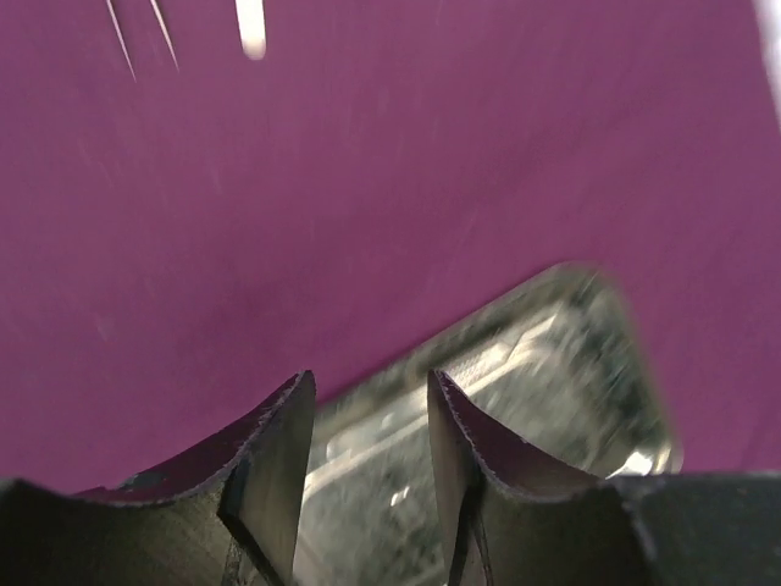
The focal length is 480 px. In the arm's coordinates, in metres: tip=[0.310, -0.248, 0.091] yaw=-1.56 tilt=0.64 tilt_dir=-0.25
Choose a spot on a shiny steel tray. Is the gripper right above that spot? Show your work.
Shiny steel tray: pixel (546, 359)
Where the gripper would land: (347, 309)
Error right in the picture ~ 0.106 m
Error up in the picture ~ -0.032 m
Picture right, in the arm's axes = (cos(yaw), sin(yaw)) = (cos(-1.56), sin(-1.56)) = (0.011, -1.000)
Picture up, in the arm's axes = (-sin(yaw), cos(yaw)) = (1.000, 0.011)
Move = error right * picture right + error up * picture up = 0.106 * (0.011, -1.000) + (-0.032) * (1.000, 0.011) = (-0.031, -0.106) m
Goal = tip + move = (0.310, -0.248) + (-0.031, -0.106) = (0.279, -0.354) m
Distance to move = sqrt((-0.031)**2 + (-0.106)**2) = 0.110 m
Lined up (within 0.02 m)? 0.110 >= 0.02, so no
